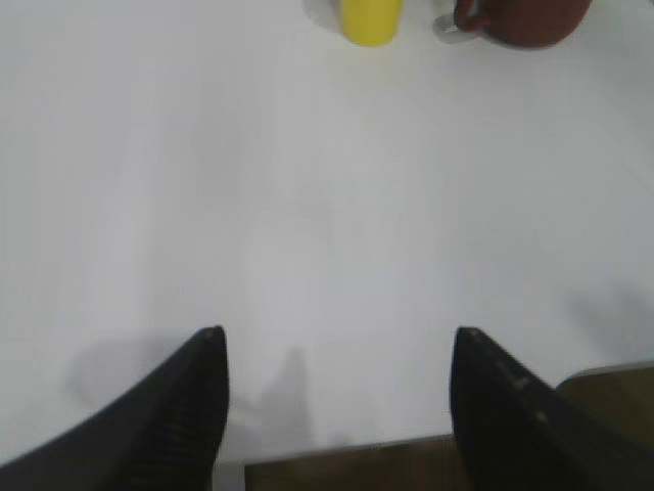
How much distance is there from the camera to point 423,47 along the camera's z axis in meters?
0.434

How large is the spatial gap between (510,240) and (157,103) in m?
0.282

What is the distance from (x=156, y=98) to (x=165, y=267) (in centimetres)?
15.3

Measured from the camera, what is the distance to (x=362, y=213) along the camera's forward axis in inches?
13.54

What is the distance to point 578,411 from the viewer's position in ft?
0.271

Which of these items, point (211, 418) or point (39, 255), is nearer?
point (211, 418)

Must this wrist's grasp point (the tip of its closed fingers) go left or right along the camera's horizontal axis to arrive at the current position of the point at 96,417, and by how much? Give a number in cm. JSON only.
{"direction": "left", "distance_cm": 3.9}

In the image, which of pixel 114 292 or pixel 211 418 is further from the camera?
pixel 114 292

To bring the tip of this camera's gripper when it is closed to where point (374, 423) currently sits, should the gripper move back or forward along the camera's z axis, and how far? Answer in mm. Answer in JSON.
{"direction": "forward", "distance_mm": 152}

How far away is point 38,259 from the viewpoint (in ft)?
1.063

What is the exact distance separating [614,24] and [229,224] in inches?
15.12

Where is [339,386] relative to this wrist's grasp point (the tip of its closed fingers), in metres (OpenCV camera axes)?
(0.004, 0.053, 0.163)

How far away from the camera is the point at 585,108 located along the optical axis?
0.396 meters

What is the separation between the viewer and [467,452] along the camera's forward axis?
0.108 meters

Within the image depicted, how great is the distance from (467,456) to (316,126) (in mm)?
307

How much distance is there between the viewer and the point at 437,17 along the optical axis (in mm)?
456

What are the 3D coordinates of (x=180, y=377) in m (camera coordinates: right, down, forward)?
(-0.027, 0.027, 0.092)

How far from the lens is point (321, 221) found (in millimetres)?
340

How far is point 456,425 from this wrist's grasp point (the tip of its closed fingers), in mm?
29

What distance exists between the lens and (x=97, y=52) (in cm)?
42.7

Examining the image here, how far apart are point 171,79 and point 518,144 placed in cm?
27.8

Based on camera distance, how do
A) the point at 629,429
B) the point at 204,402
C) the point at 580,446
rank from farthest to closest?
the point at 629,429 → the point at 204,402 → the point at 580,446

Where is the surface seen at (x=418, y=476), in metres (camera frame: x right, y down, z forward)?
(0.047, 0.127, 0.261)

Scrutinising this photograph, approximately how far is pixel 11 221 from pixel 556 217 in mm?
366

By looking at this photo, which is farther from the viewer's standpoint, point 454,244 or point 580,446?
point 454,244

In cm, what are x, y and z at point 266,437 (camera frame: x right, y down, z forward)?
(-3.2, 11.1, 26.9)

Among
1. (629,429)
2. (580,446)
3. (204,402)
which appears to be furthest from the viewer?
(629,429)
